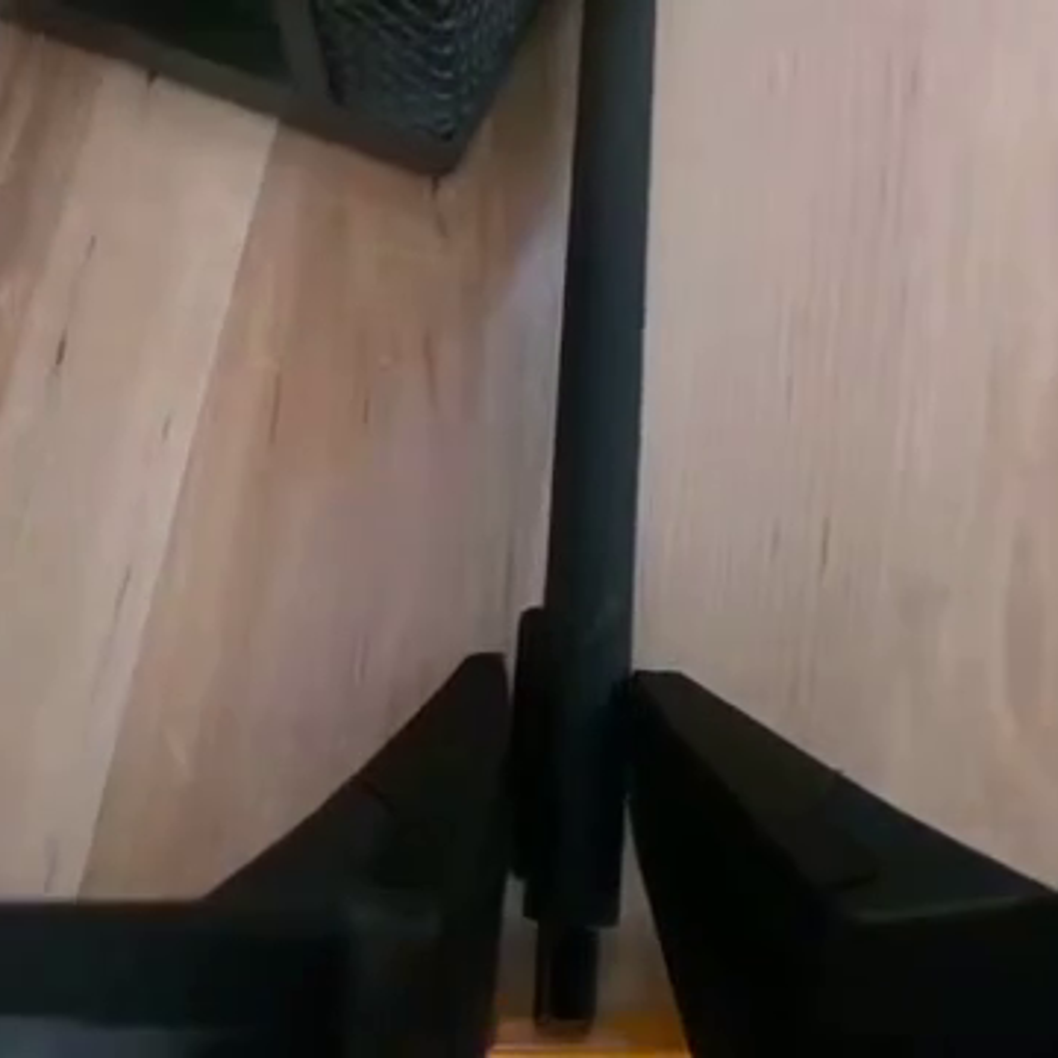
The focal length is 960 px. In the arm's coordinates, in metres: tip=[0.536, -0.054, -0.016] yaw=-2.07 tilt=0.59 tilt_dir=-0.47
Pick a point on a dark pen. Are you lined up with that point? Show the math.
Dark pen: pixel (592, 383)
Spot straight below the gripper: (578, 693)
Gap right in the image ~ 0.000 m
Gap up in the image ~ 0.026 m
Image right, in the arm's axes = (cos(yaw), sin(yaw)) = (cos(-2.07), sin(-2.07)) = (-0.479, -0.878)
Image up, in the arm's axes = (-sin(yaw), cos(yaw)) = (0.878, -0.479)
Move = gap right * image right + gap up * image up = 0.000 * (-0.479, -0.878) + 0.026 * (0.878, -0.479) = (0.023, -0.012) m
Goal = tip + move = (0.536, -0.054) + (0.023, -0.012) = (0.559, -0.066) m
Distance to move = sqrt(0.023**2 + (-0.012)**2) = 0.026 m
Lined up (within 0.02 m)? 0.026 >= 0.02, so no
